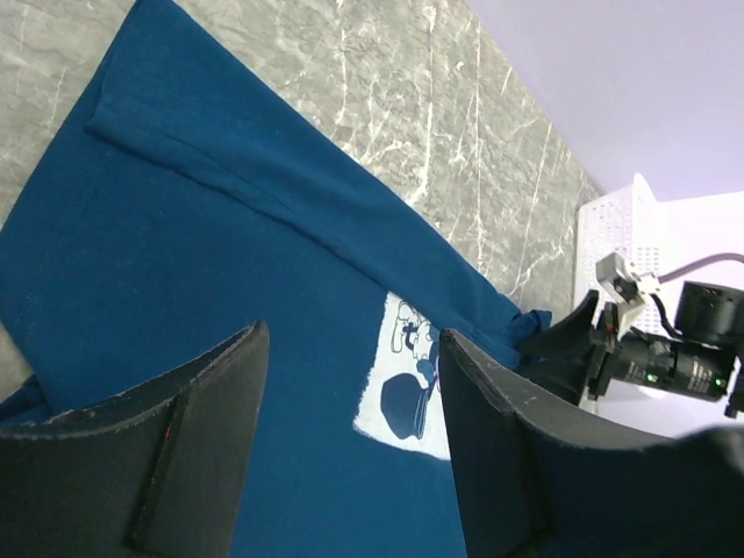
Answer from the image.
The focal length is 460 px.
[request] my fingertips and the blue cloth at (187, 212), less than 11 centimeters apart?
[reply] no
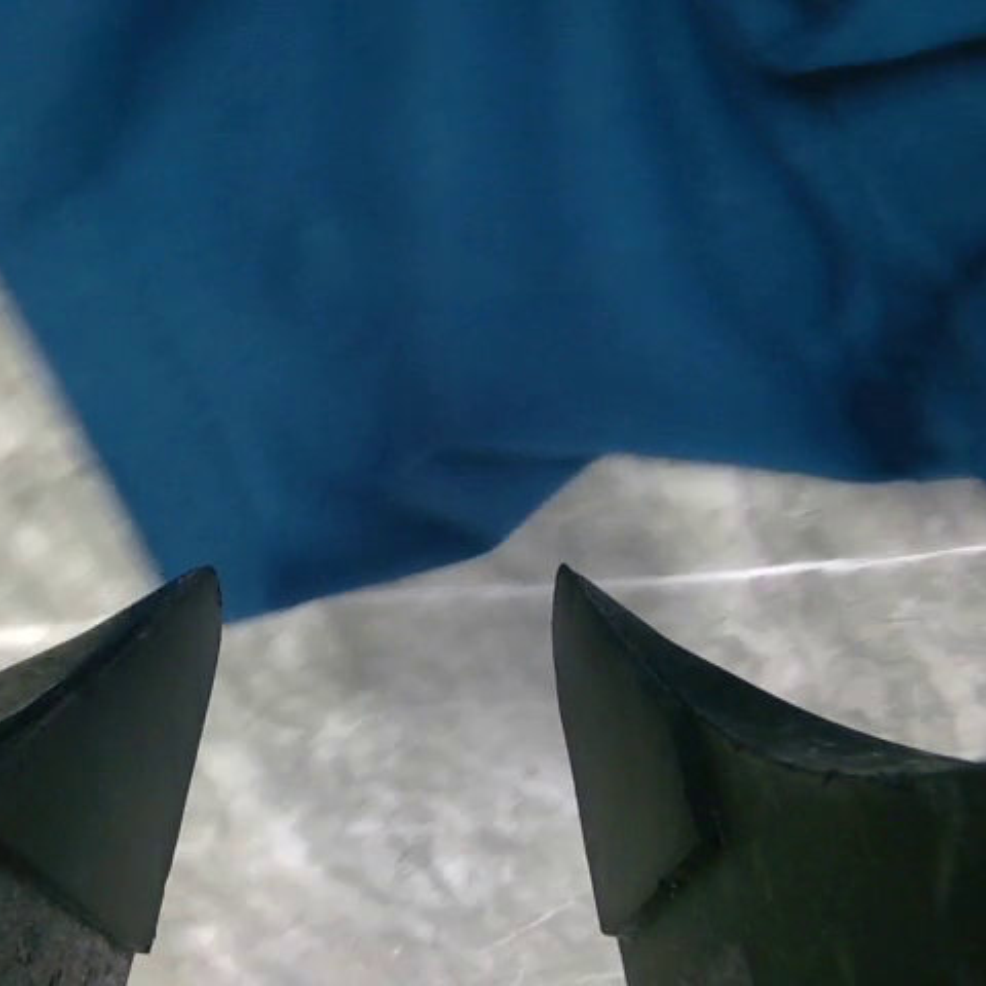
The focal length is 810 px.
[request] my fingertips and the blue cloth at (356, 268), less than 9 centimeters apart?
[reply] yes
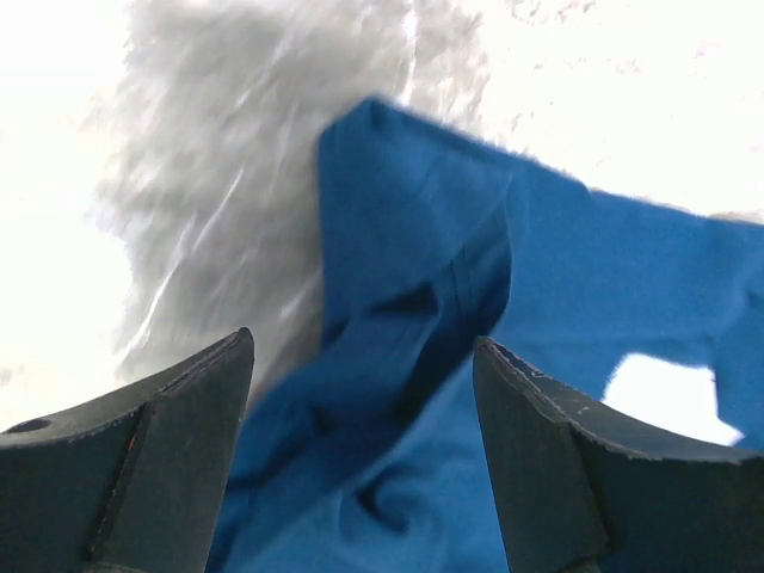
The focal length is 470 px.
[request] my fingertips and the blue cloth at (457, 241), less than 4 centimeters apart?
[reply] no
